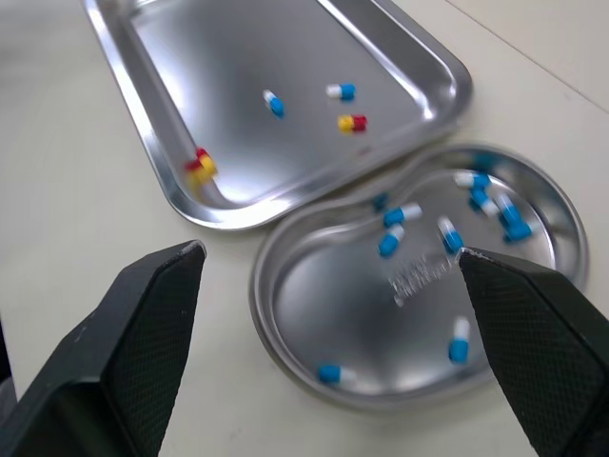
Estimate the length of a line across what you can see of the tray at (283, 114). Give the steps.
True size: about 21.9 cm
Opposite edges: (131, 114), (460, 114)
Size in pixels = 460 - 131 = 329 px
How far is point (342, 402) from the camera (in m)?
0.170
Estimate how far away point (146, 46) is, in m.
0.323
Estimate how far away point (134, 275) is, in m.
0.072
